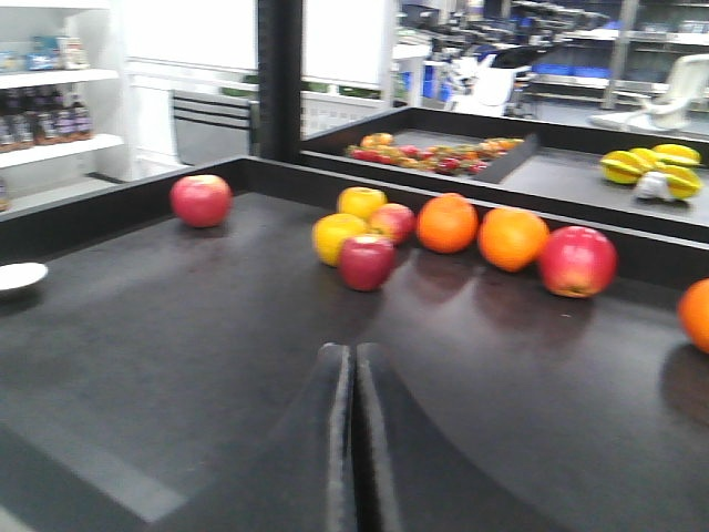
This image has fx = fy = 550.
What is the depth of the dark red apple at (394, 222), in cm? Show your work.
Physical span ≈ 6.9 cm
Edge pixels: (375, 210), (411, 232)
Apparent span = √((411 - 375)² + (232 - 210)²) = 42 px
Distance from the camera = focal length · physical span / apparent span = 550 · 6.9 / 42 = 90.4 cm
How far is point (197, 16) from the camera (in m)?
2.17
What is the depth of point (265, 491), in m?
0.07
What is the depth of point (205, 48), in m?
2.20
